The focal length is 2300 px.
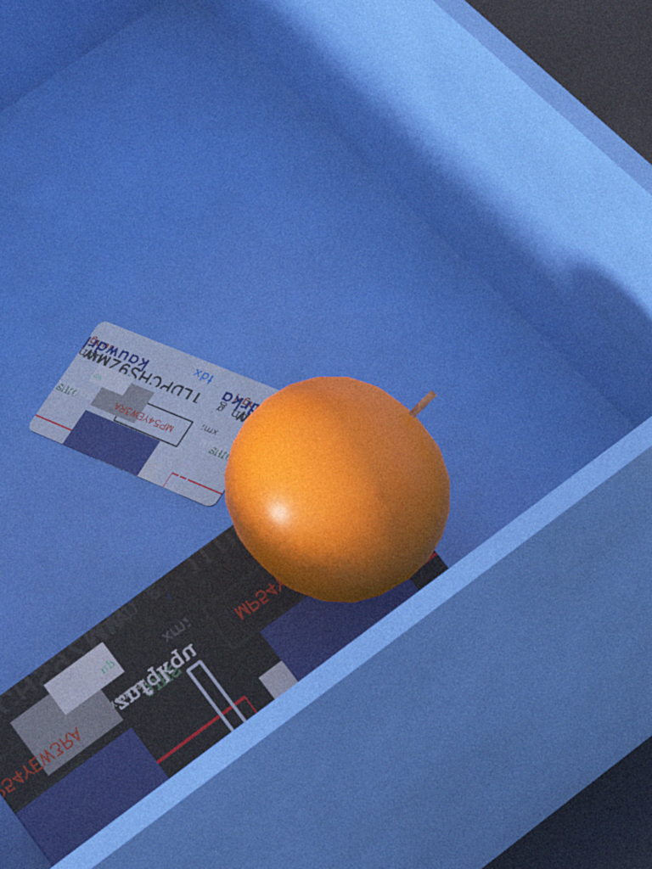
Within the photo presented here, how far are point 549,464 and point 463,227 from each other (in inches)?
3.80

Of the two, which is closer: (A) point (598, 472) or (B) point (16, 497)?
(A) point (598, 472)

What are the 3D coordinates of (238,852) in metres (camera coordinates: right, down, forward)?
(-0.024, 0.116, 0.640)

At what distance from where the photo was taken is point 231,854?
63.8 centimetres

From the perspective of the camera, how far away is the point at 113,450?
864 millimetres

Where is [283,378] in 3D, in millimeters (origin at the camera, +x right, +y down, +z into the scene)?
(-16, -21, 866)

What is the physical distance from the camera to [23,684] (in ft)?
2.440

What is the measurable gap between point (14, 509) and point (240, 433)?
0.171 meters

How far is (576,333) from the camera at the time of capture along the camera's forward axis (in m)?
0.815

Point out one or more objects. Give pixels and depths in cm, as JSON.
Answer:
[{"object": "card", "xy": [150, 412], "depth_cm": 86.9}]

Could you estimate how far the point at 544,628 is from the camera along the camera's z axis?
0.663 m

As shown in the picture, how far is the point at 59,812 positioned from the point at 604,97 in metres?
0.365

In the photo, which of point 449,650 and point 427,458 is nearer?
point 449,650

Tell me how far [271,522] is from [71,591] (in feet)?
0.530

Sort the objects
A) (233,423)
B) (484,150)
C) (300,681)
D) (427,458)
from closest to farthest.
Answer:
(300,681), (427,458), (484,150), (233,423)

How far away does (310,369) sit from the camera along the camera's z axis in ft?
2.841

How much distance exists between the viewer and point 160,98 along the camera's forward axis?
37.45 inches

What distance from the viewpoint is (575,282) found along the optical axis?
78.0 centimetres
